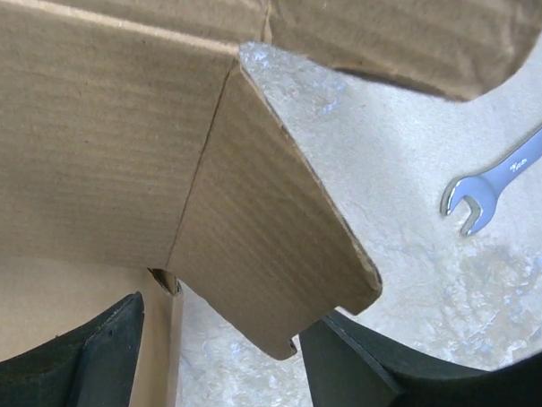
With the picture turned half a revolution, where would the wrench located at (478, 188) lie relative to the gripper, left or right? left
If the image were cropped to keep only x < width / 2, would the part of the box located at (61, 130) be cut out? no
